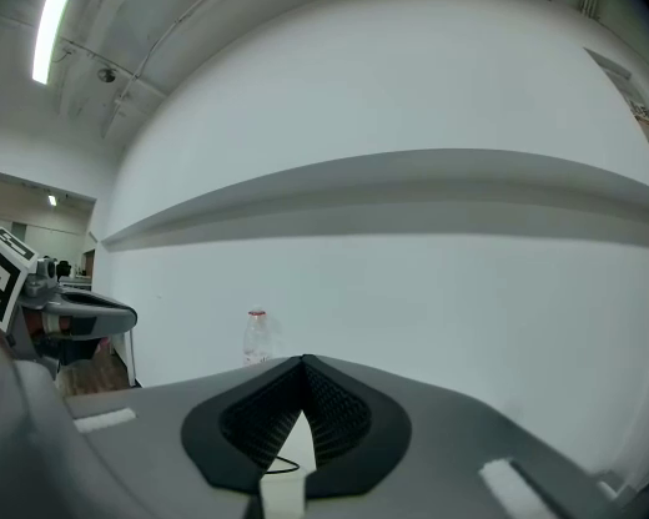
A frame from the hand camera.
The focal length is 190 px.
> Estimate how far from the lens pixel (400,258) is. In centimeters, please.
Around 51.1 centimeters.
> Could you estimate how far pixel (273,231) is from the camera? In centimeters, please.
66.7 centimeters from the camera.
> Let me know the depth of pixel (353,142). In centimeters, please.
Its depth is about 43.7 centimeters.
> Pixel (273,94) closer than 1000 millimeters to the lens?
yes
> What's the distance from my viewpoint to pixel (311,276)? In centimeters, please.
I'd say 59.6 centimeters.
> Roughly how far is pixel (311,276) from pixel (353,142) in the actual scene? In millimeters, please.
Best guess: 402 millimeters.
